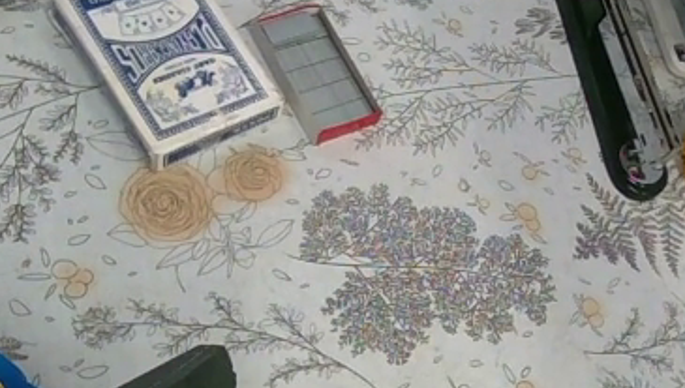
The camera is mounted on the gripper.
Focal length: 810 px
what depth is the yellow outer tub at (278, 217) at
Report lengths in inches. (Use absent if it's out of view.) absent
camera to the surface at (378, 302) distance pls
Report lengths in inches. ~14.9 in
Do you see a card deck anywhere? Yes
